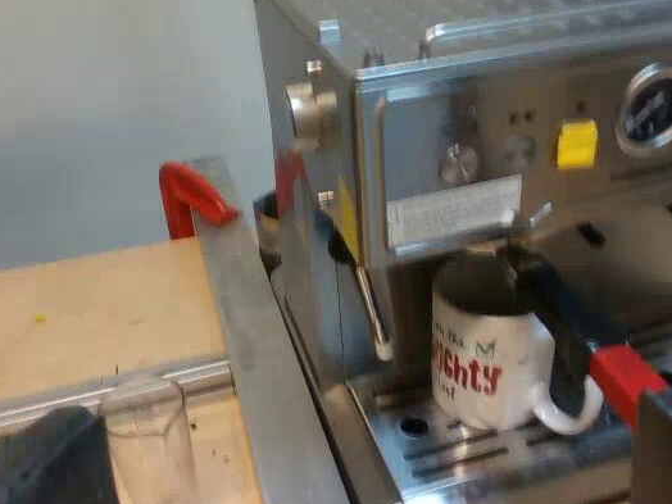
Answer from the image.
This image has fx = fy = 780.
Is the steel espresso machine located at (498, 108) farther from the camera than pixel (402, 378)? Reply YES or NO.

NO.

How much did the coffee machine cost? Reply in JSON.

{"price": null, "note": "can't tell from the photo"}

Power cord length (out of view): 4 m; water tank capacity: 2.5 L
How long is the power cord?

The power cord is 4 m long.

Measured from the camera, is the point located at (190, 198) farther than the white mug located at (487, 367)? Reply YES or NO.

YES.

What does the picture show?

A metal espresso machine with a printed mug on its drip tray stands beside a wooden surface with metal rails and a clear cup-like object.

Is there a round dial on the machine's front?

Yes, there is a round dial on the front of the machine.

